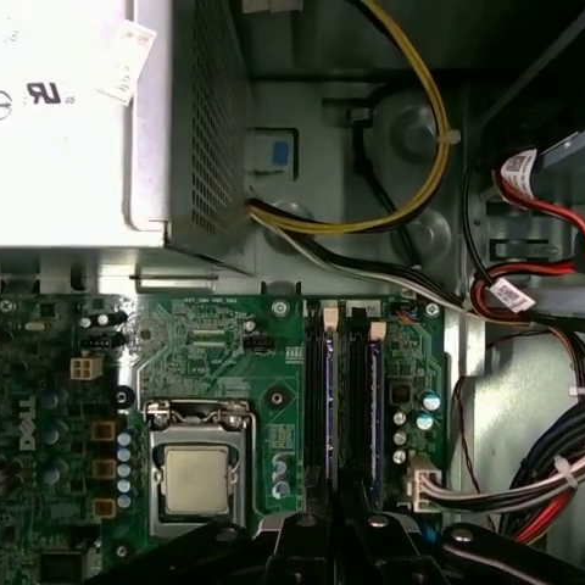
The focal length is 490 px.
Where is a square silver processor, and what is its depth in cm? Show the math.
Position in the image: (195, 488)
Opposite edges: (195, 446), (195, 514)
Apparent span = 514 - 446 = 68 px
Real span ~ 3.3 cm
Distance from the camera = focal length * real span / apparent span = 490 * 3.3 / 68 = 23.8 cm
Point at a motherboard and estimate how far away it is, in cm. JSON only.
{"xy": [116, 423], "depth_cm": 22.7}
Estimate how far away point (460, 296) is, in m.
0.222
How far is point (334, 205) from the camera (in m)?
0.241
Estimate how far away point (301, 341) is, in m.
0.231
